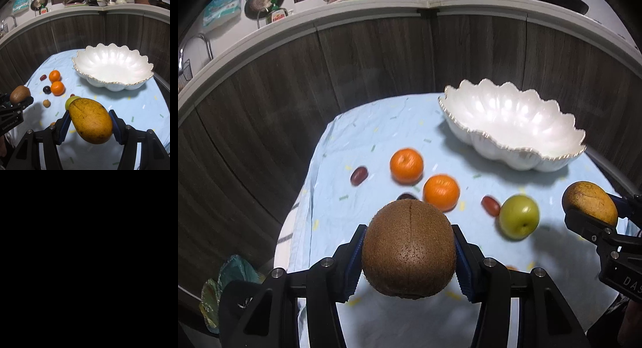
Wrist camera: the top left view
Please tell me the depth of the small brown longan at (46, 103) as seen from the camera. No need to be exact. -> 21 cm
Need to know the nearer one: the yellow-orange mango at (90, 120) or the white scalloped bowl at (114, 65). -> The yellow-orange mango
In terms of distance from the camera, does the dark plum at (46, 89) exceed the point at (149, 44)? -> No
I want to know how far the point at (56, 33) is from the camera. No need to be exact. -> 49 cm
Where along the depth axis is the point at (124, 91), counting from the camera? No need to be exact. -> 22 cm
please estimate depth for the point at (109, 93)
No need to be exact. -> 22 cm
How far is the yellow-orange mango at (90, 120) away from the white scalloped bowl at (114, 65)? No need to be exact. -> 29 cm
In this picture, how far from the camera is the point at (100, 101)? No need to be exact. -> 21 cm
